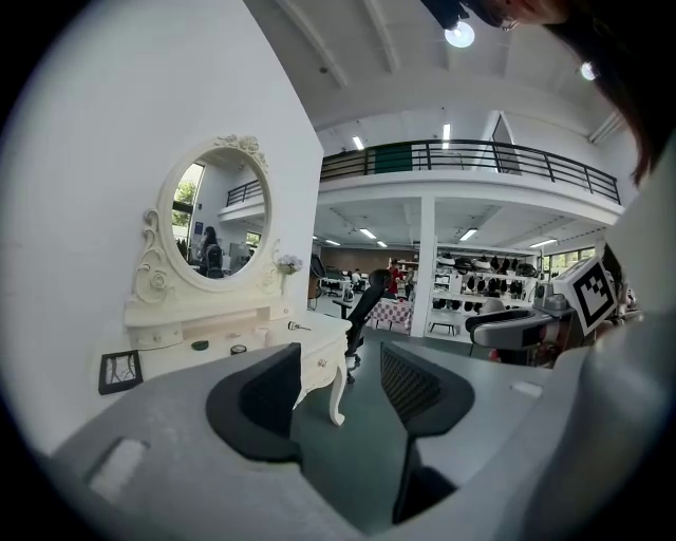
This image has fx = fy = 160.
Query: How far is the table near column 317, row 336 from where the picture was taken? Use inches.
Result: Around 24.1 inches.
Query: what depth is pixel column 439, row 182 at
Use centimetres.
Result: Around 215.8 centimetres.
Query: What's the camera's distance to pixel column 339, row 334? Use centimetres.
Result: Around 67.0 centimetres.
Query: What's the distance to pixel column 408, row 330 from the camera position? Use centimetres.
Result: Around 245.3 centimetres.
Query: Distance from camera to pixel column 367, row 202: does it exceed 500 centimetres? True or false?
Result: False.
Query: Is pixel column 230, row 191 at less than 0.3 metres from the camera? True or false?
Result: False.
